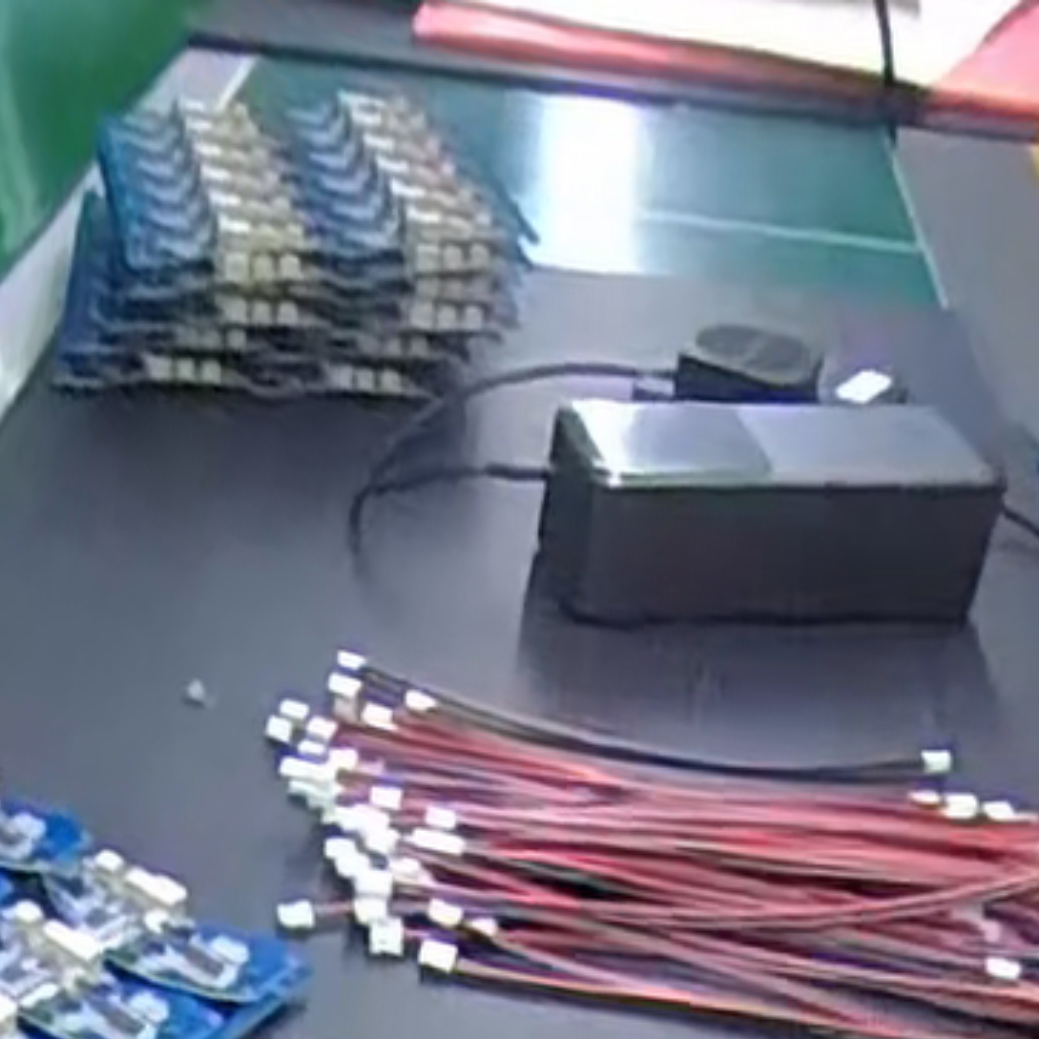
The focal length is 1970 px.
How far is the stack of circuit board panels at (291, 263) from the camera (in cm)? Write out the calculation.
Edges: (74, 242), (526, 242)
Real span ~ 16.7 cm
Span in the image = 526 - 74 = 452 px
Distance from the camera = focal length * real span / span in the image = 1970 * 16.7 / 452 = 72.8 cm
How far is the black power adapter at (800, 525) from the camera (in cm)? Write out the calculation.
Edges: (541, 511), (997, 519)
Real span ~ 13.8 cm
Span in the image = sqrt((997 - 541)**2 + (519 - 511)**2) = 456 px
Distance from the camera = focal length * real span / span in the image = 1970 * 13.8 / 456 = 59.6 cm
